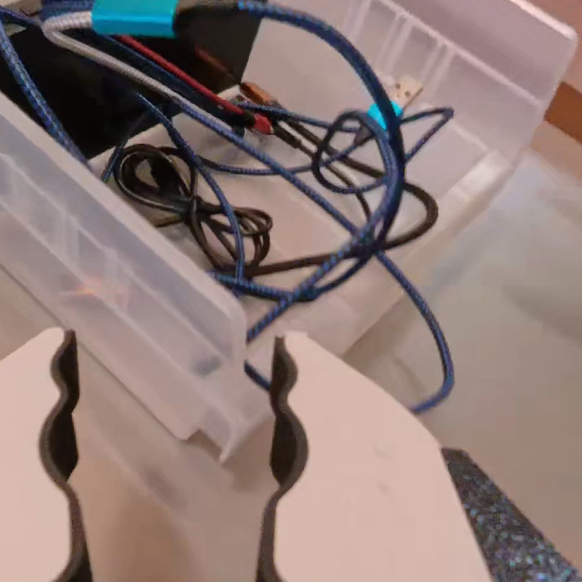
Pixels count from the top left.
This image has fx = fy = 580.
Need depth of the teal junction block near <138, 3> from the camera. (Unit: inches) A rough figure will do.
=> 6
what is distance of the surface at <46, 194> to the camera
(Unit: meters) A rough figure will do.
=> 0.16
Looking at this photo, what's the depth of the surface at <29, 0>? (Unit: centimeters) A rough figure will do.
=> 23
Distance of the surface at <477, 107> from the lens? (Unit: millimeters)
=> 306
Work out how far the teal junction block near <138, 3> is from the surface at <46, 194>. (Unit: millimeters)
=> 55
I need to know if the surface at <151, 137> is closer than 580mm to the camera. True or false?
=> true
